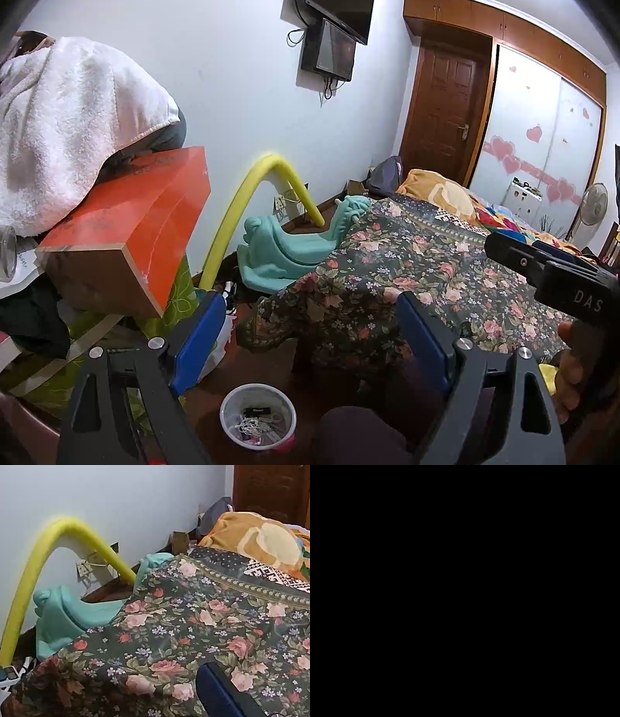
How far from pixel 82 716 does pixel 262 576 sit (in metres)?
0.581

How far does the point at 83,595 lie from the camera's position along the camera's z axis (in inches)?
51.60

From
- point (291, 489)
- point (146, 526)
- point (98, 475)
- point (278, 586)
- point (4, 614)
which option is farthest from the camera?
point (291, 489)

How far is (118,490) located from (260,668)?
1126 mm

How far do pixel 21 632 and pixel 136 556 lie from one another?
868 mm

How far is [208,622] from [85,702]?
12.29 inches

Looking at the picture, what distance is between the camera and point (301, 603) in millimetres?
606

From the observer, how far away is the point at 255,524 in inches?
33.72

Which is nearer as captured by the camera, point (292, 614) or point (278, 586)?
point (292, 614)

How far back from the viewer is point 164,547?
1920 millimetres

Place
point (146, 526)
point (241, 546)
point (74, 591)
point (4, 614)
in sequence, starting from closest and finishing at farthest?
point (241, 546) < point (4, 614) < point (74, 591) < point (146, 526)

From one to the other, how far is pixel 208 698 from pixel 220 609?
0.535m

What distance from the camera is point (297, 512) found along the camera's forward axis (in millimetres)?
2460

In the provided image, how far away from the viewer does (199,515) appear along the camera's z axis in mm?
2339

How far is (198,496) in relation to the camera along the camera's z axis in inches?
87.07

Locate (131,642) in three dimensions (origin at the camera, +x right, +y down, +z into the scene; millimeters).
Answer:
(-44, 97, 492)

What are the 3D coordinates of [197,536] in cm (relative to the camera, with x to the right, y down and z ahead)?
(37.2, -45.1, 216.5)

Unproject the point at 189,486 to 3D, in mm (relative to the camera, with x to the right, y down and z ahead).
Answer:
(314, -828, 1992)

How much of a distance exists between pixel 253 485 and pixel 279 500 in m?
0.342

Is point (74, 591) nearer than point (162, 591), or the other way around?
point (162, 591)

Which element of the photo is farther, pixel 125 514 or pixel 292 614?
pixel 125 514

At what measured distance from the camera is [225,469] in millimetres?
2710

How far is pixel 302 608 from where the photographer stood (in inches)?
23.45
